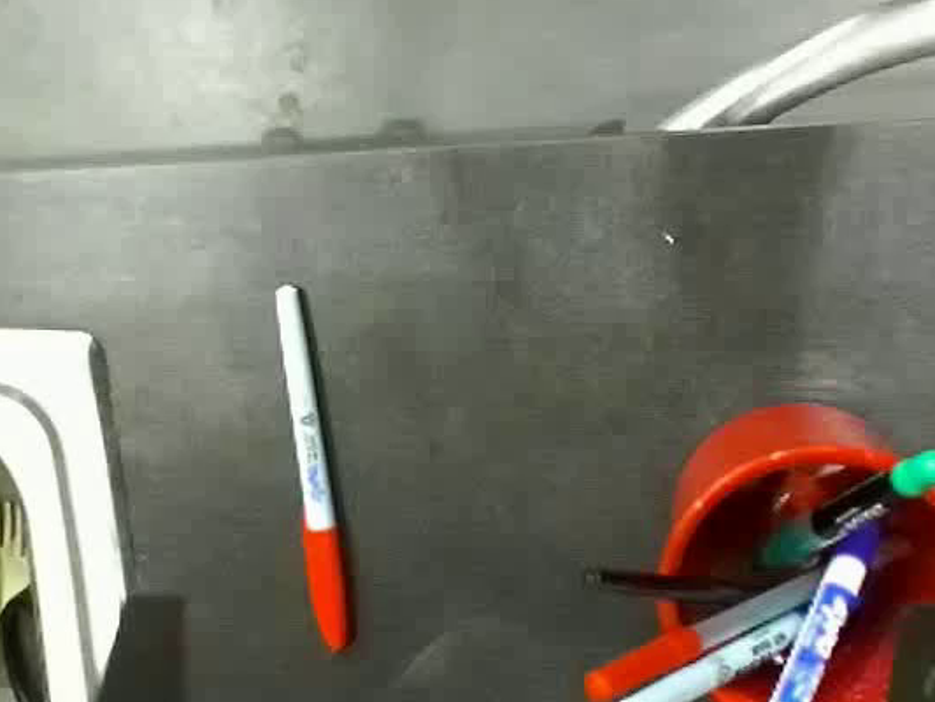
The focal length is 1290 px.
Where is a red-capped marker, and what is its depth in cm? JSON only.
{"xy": [313, 451], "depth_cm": 48.4}
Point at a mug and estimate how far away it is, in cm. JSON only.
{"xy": [725, 464], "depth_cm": 39.4}
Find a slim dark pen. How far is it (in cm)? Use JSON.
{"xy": [630, 580], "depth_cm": 41.8}
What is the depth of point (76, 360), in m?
0.503
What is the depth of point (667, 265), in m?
0.439
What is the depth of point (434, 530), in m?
0.489
